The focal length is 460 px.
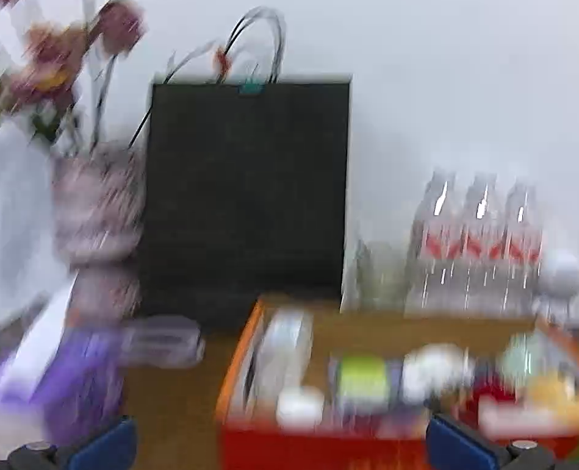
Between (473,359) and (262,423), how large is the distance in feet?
1.019

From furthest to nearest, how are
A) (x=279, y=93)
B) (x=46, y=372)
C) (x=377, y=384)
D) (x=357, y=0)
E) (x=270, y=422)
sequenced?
(x=357, y=0) > (x=279, y=93) > (x=377, y=384) > (x=46, y=372) > (x=270, y=422)

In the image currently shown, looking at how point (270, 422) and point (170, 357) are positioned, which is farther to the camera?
point (170, 357)

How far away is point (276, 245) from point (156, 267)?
0.153 metres

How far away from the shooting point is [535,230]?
0.597 meters

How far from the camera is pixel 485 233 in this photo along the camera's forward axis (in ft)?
1.951

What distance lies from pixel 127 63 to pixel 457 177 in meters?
0.516

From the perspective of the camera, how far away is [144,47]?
625mm

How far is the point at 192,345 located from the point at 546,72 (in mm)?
644

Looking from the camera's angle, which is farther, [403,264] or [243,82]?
[403,264]

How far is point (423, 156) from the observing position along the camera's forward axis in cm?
63.2

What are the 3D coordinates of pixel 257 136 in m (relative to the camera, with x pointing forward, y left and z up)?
(0.538, 0.037, 0.118)

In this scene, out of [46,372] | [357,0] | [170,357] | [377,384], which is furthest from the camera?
[357,0]

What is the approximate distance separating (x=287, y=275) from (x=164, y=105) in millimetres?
260

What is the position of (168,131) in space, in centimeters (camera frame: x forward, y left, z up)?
(53.7, 14.6, 13.0)

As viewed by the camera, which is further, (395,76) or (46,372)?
(395,76)

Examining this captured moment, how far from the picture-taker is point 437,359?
439 mm

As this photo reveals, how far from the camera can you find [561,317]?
601mm

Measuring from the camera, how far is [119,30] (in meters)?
0.460

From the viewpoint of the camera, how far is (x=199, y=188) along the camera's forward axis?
1.790ft

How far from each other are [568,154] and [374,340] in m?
0.443

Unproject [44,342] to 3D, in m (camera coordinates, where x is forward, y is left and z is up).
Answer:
(0.309, 0.190, -0.077)

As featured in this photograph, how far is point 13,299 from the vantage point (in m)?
0.715
